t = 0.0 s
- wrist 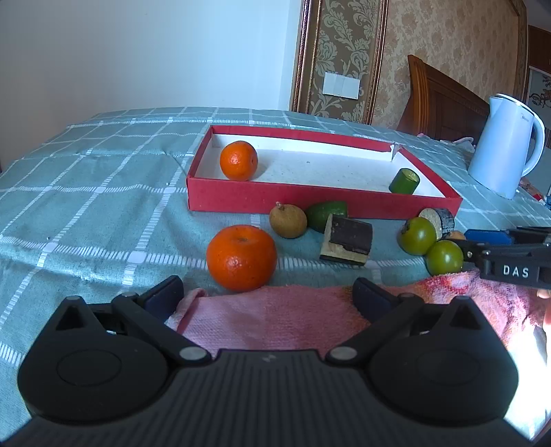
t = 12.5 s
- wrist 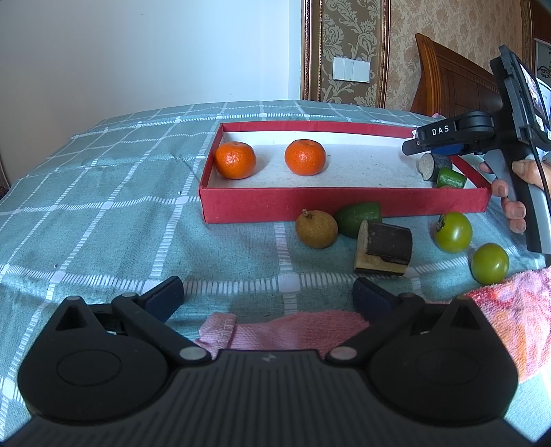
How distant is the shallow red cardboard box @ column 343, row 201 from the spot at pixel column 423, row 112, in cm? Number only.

114.5

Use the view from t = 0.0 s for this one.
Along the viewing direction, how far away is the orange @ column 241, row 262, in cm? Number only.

14.4

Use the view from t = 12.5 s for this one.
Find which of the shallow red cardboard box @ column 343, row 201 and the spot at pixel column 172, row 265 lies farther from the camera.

shallow red cardboard box @ column 343, row 201

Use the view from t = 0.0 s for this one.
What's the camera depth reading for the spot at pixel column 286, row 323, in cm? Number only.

12.4

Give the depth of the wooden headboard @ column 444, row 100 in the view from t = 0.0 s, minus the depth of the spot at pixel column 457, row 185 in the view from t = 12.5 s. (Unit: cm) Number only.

83.3

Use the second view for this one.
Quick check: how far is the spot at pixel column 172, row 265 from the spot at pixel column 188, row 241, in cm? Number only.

2.8

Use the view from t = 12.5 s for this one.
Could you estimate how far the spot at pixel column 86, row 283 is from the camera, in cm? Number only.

14.9

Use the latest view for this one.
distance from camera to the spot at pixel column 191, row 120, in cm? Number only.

48.9

